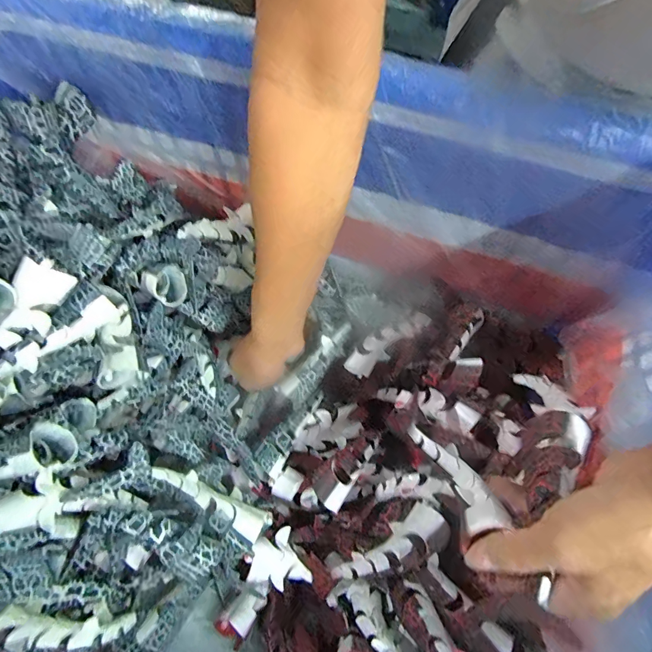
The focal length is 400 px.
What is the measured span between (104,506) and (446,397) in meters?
0.399

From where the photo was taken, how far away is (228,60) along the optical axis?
0.393 metres

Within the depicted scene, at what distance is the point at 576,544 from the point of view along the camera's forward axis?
233 millimetres

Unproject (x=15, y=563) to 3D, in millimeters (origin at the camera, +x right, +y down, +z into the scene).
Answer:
(-286, 218, 366)

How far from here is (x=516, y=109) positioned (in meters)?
0.339

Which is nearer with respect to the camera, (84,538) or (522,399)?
(84,538)

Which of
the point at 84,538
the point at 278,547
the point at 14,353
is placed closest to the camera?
the point at 14,353

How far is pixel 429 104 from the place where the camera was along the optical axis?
0.359 meters

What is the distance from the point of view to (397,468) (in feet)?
1.628

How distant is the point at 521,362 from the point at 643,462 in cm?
33.0

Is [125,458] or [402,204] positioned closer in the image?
[125,458]

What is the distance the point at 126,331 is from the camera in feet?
1.394

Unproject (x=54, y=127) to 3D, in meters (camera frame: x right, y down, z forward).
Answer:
(-0.294, -0.215, 0.432)

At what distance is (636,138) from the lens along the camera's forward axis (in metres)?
0.328

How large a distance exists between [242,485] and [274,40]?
1.490 feet

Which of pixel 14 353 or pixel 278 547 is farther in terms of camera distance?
pixel 278 547

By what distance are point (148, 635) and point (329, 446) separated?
0.299m

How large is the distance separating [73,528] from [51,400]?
5.41 inches

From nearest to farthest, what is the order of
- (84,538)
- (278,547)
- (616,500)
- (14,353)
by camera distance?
(616,500) → (14,353) → (84,538) → (278,547)

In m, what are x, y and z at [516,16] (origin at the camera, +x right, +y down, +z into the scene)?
(0.199, -0.321, 0.414)

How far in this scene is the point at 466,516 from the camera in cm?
32.0

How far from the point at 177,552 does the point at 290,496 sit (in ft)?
0.497

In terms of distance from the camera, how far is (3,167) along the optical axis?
1.340 feet
